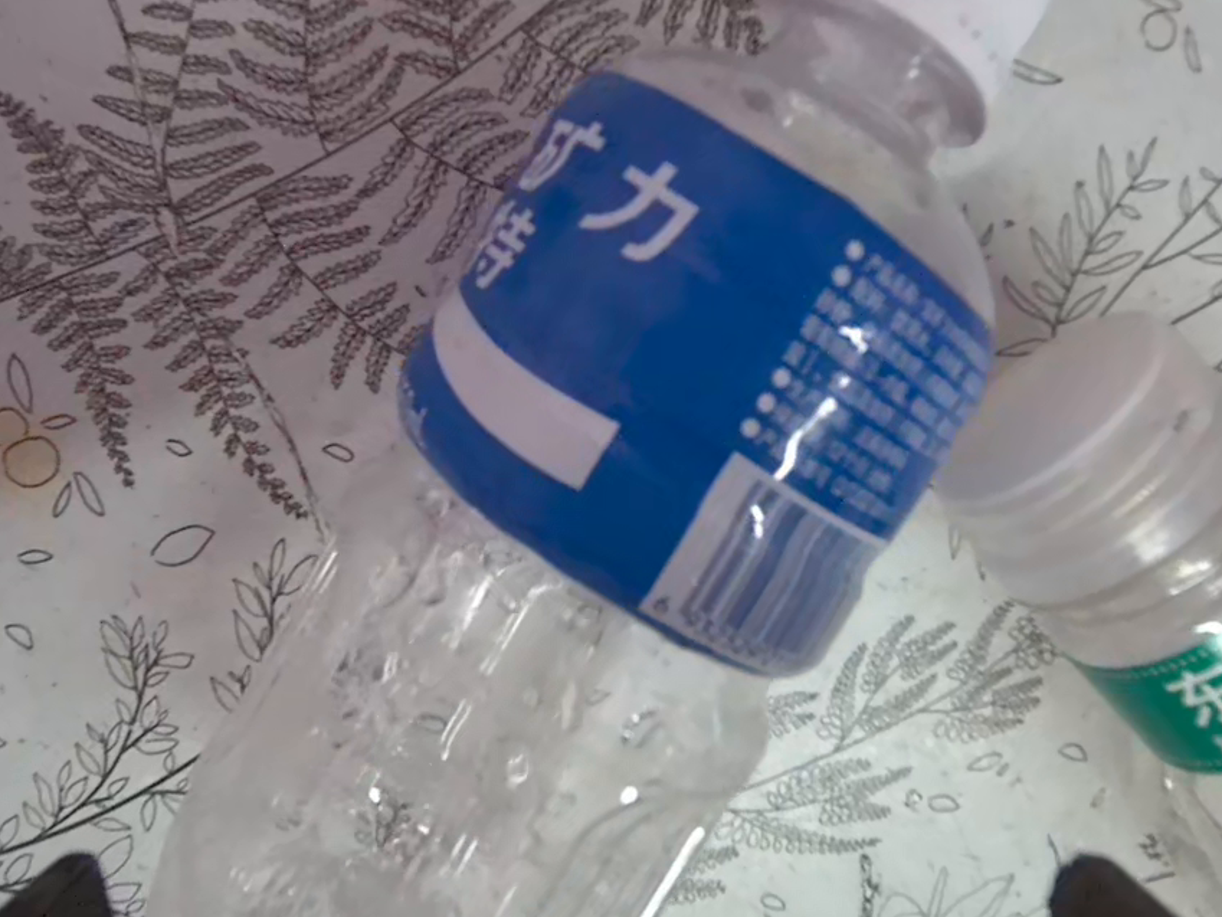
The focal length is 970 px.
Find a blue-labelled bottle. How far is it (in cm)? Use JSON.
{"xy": [693, 382], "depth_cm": 9.8}
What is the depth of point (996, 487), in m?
0.133
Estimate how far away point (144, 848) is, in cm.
16.6
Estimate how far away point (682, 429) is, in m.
0.098
